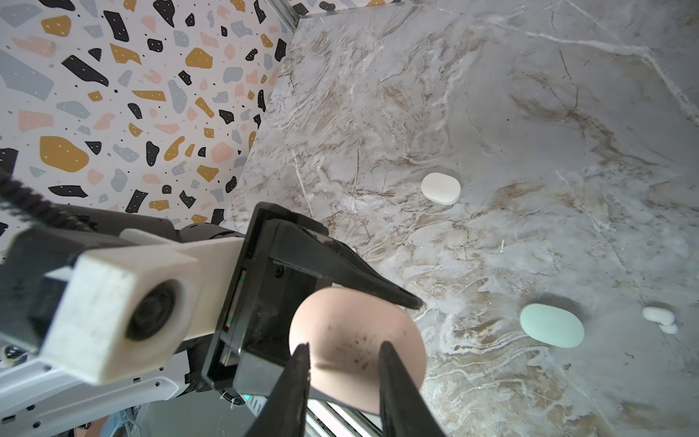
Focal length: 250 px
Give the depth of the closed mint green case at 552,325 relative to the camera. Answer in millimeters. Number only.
285
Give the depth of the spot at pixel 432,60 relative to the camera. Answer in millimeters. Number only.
460
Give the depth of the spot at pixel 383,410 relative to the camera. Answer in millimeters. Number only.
82
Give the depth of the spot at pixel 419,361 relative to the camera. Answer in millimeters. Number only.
97
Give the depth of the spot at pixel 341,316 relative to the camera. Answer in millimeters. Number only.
101
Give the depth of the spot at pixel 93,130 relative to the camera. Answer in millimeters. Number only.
477
